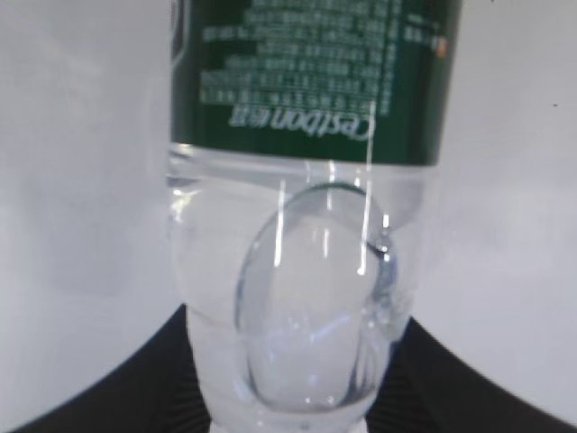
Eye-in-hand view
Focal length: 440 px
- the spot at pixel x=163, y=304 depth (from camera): 7 inches.
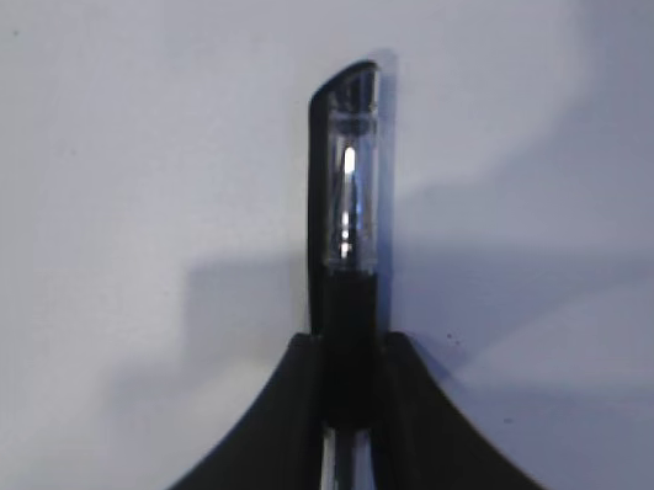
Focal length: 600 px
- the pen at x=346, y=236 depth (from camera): 4 inches.
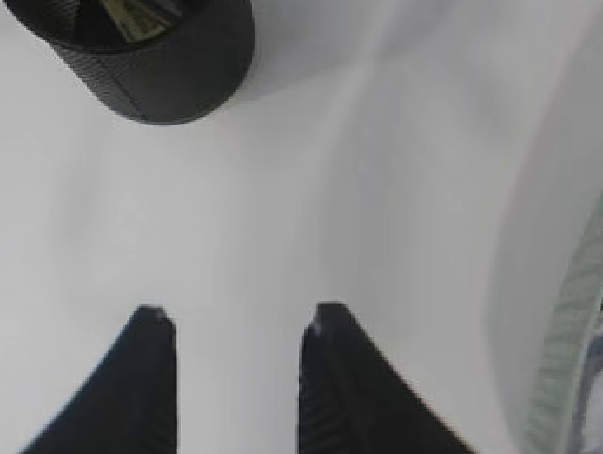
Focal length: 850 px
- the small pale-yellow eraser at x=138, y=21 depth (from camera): 14 inches.
